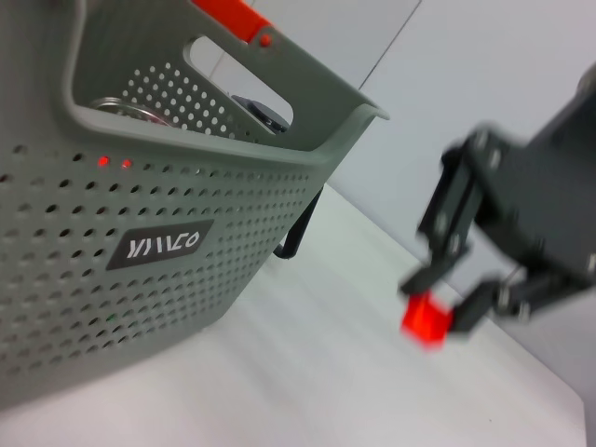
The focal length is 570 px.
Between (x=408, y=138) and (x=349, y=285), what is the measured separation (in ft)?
1.284

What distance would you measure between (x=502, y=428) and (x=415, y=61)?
0.593m

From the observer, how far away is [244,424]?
0.350 meters

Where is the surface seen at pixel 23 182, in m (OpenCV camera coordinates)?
(-0.080, -0.014, 0.172)

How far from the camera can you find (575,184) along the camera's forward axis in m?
0.264

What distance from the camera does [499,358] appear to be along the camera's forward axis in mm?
764

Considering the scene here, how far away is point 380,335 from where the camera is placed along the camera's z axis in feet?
1.923

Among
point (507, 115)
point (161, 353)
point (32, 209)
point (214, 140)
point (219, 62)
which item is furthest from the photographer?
point (507, 115)

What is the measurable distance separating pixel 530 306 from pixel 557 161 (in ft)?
0.228

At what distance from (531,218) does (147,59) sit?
331 mm

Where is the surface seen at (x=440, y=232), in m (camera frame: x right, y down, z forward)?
(0.067, 0.002, 0.257)

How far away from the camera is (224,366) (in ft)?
1.265

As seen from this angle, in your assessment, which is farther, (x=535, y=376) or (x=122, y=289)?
(x=535, y=376)

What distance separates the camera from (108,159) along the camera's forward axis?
0.189m

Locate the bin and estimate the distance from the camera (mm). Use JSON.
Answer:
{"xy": [140, 278], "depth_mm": 256}

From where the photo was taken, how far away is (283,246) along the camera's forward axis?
0.544 m

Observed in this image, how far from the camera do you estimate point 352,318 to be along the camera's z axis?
580 mm

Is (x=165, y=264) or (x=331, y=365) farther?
(x=331, y=365)
